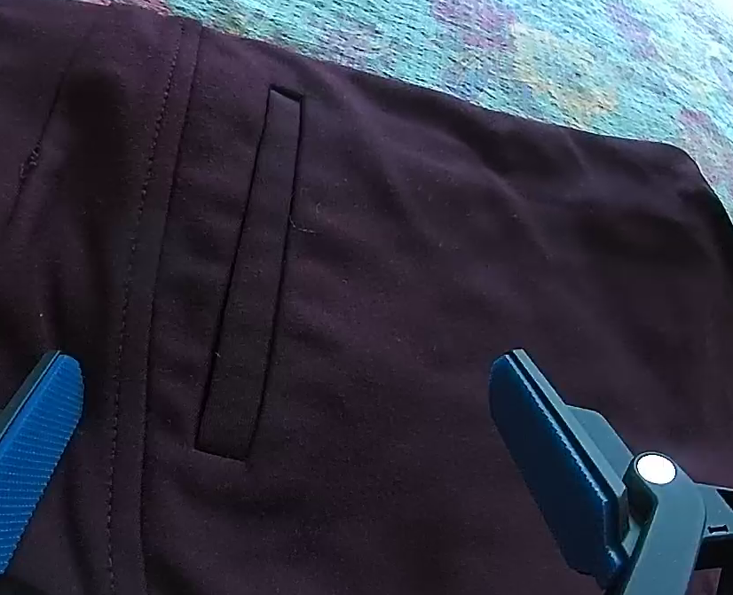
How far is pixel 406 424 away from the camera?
126mm

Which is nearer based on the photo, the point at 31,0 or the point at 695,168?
the point at 31,0

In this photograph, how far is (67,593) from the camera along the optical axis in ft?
0.269

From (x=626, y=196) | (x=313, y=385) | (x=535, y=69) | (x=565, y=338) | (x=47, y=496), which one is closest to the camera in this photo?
(x=47, y=496)

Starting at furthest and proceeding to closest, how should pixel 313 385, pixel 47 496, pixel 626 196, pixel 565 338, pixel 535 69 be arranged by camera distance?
pixel 535 69
pixel 626 196
pixel 565 338
pixel 313 385
pixel 47 496

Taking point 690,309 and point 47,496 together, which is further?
point 690,309

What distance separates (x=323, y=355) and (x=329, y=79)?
0.307ft

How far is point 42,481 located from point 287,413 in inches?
2.10

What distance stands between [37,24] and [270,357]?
120mm

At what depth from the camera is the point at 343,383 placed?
124mm

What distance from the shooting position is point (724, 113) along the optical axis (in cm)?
35.0

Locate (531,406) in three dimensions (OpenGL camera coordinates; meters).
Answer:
(0.030, -0.020, -0.095)

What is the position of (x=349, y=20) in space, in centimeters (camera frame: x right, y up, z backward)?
(-0.5, 11.5, -20.7)

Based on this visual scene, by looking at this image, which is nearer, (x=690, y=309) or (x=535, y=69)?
(x=690, y=309)

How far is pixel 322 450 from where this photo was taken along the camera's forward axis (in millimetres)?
116

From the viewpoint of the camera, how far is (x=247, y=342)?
0.387 feet

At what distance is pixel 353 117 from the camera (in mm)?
162

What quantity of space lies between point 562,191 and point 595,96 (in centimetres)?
11.1

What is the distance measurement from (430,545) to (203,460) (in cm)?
5.4

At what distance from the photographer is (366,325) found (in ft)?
0.435

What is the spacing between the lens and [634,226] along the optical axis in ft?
0.634

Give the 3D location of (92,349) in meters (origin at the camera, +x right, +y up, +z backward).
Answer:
(-0.057, -0.013, -0.105)

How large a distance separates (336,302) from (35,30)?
11.9cm
